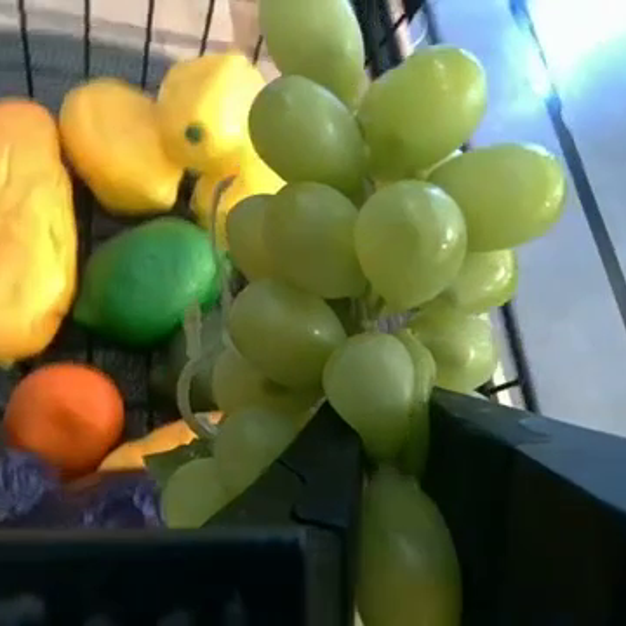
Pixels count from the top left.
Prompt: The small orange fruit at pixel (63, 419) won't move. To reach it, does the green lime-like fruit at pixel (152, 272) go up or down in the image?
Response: Down.

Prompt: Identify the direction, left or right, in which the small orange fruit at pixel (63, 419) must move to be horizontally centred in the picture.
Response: Right.

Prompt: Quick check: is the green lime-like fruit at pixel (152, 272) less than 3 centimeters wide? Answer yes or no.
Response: No.

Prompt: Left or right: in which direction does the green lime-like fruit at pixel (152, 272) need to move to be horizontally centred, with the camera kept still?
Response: Right.

